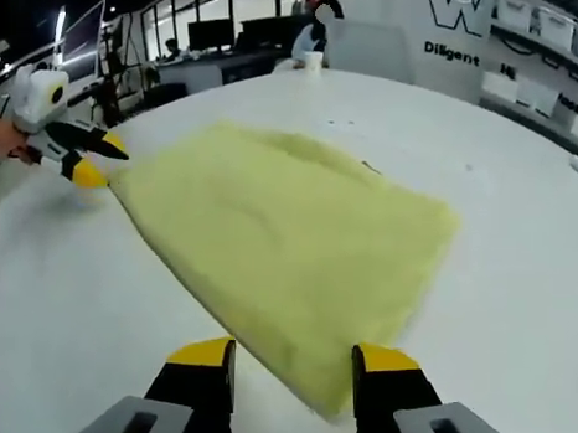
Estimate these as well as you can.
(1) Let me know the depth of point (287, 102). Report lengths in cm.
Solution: ~52.2 centimeters
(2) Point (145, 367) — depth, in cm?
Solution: ~12.2 centimeters
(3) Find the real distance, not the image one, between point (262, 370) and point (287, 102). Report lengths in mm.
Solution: ~514 millimeters
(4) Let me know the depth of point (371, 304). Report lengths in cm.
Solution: ~14.4 centimeters
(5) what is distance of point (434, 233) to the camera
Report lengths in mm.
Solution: ~195 millimeters
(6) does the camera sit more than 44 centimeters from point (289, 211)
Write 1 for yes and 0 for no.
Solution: 0
